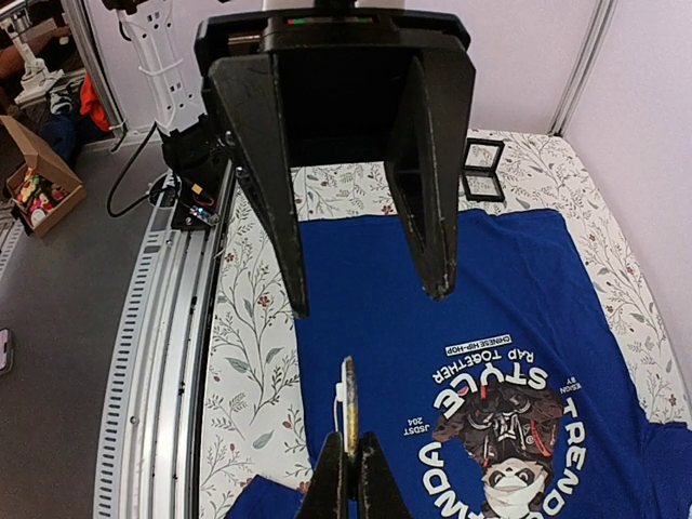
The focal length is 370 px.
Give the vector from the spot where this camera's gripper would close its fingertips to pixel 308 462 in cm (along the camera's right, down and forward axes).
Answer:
(-4.4, 17.4, 27.0)

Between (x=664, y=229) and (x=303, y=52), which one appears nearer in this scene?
(x=303, y=52)

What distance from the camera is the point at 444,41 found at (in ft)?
0.353

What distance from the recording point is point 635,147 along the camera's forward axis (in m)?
0.522

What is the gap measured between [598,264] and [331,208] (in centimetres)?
45.9

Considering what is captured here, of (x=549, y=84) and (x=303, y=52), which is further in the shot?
(x=549, y=84)

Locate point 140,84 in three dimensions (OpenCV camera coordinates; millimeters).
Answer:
(-433, -360, 628)

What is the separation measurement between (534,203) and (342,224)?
0.346m

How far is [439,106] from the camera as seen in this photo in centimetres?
10.4

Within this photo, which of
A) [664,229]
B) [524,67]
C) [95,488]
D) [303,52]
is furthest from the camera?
[524,67]

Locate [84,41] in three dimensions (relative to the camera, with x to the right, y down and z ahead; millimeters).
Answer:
(-509, -418, 502)

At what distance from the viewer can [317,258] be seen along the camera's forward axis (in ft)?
1.699

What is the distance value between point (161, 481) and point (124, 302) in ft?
0.858

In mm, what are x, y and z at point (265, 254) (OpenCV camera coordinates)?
(-118, -4, 523)

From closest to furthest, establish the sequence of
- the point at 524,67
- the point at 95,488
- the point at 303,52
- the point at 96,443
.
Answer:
1. the point at 303,52
2. the point at 95,488
3. the point at 96,443
4. the point at 524,67

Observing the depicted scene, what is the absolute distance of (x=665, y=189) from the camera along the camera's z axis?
460 millimetres

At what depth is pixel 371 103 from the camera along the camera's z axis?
131mm

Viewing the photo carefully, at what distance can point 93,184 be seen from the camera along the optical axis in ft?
2.027

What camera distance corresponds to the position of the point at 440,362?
43.2cm

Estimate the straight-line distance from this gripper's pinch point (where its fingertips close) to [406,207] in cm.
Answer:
8.7

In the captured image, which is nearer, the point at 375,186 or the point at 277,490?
the point at 277,490

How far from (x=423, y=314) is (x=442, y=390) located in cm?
10.5

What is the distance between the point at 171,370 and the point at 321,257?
10.08 inches

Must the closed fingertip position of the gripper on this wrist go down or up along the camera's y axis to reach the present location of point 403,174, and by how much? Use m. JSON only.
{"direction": "up", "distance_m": 0.086}

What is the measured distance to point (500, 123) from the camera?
776mm

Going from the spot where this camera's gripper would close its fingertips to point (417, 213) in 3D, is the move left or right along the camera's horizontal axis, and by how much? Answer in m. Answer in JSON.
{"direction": "right", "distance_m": 0.024}

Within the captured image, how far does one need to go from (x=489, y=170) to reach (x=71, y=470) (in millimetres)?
808
